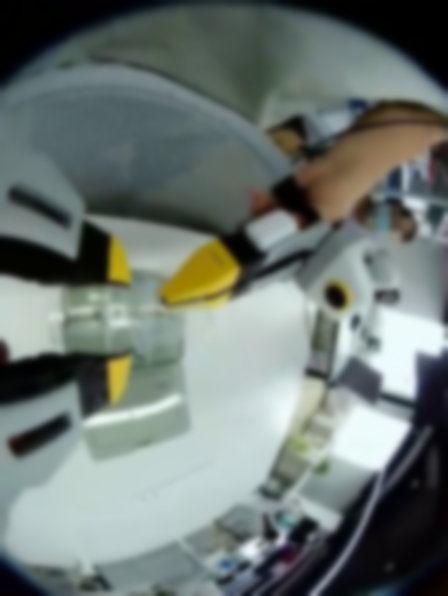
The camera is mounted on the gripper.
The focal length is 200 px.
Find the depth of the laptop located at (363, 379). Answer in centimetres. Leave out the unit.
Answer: 72.9
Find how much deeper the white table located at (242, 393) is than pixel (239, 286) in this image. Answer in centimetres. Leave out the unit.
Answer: 33.8
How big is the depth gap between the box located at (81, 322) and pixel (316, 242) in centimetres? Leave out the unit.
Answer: 6.7
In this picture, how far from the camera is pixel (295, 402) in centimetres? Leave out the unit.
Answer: 78.5
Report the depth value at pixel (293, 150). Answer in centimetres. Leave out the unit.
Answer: 140.1
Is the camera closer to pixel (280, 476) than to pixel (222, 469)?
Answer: nope
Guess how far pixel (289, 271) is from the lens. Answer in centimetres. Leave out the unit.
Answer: 17.6
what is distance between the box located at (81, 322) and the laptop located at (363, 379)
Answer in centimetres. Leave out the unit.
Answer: 103.4
